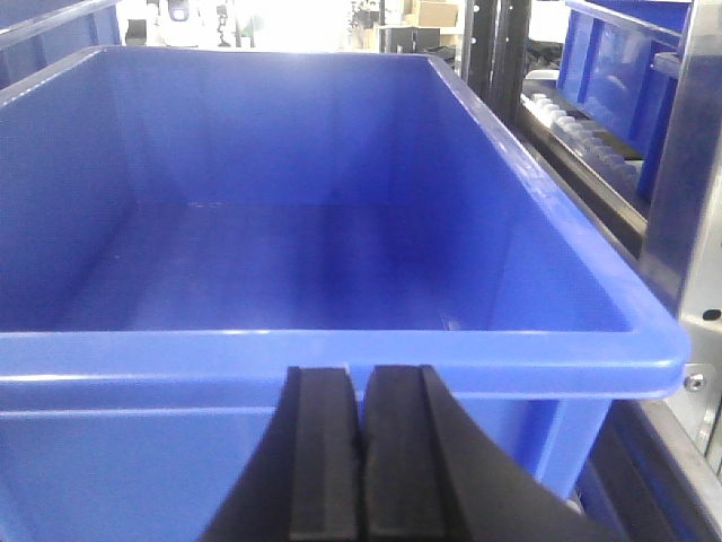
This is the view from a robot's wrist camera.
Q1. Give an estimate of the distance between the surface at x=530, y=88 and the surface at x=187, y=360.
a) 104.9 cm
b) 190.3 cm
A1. a

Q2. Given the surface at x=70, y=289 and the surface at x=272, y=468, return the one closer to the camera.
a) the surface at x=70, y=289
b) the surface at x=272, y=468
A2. b

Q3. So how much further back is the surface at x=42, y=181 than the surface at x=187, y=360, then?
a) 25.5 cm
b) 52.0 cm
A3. a

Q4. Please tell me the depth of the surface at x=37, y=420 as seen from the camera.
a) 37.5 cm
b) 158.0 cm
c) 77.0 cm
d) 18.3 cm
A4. d

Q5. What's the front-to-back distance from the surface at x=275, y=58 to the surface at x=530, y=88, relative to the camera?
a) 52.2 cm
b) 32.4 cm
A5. a

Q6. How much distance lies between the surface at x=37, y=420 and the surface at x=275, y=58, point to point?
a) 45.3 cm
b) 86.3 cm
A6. a

